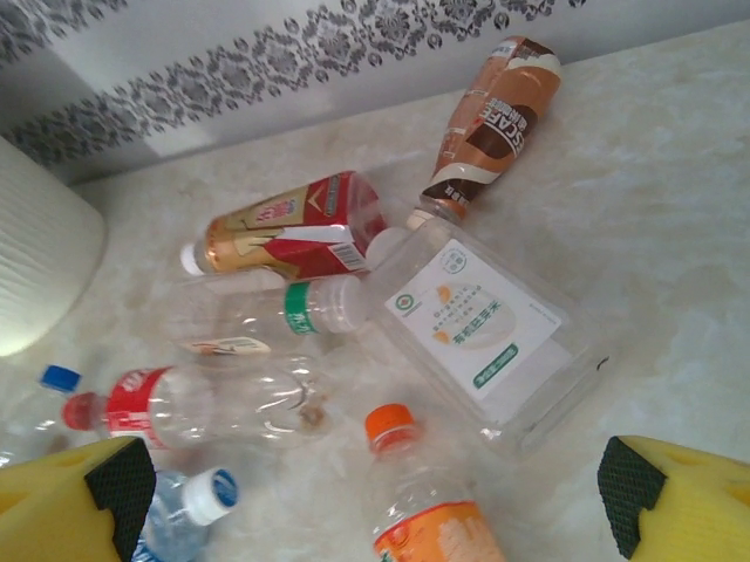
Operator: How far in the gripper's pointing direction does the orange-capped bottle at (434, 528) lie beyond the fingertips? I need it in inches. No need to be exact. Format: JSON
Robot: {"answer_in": 3}
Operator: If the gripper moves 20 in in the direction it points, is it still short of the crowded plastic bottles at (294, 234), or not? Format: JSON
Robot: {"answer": false}
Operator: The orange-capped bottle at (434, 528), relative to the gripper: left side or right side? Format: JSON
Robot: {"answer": "right"}
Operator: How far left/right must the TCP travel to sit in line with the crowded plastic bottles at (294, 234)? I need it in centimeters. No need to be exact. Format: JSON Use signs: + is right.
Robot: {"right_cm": -6}
